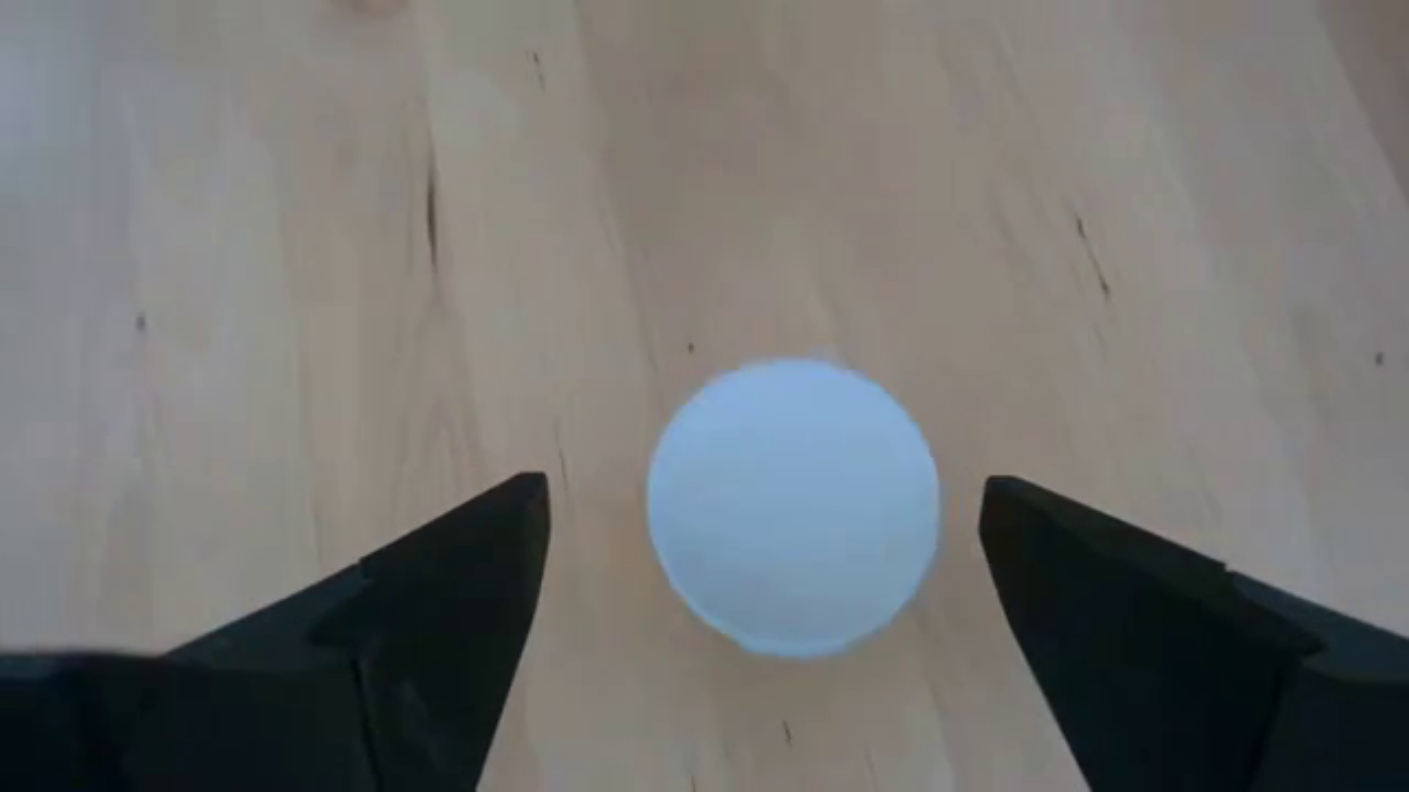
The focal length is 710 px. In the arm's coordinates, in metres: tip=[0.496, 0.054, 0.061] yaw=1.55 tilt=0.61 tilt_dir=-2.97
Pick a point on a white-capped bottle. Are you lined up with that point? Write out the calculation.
White-capped bottle: at (793, 507)
Going straight down, the gripper lands at: (769, 513)
Offset right in the picture ≈ 0.004 m
Offset up in the picture ≈ 0.001 m
Picture right, in the arm's axes = (cos(yaw), sin(yaw)) = (cos(1.55), sin(1.55)) = (0.021, 1.000)
Picture up, in the arm's axes = (-sin(yaw), cos(yaw)) = (-1.000, 0.021)
Move = offset right × picture right + offset up × picture up = 0.004 × (0.021, 1.000) + 0.001 × (-1.000, 0.021) = (-0.001, 0.004) m
New position = tip + move = (0.496, 0.054) + (-0.001, 0.004) = (0.495, 0.058) m
Length of the move = √((-0.001)² + 0.004²) = 0.004 m
Lined up (within 0.02 m)? 0.004 < 0.02, so yes
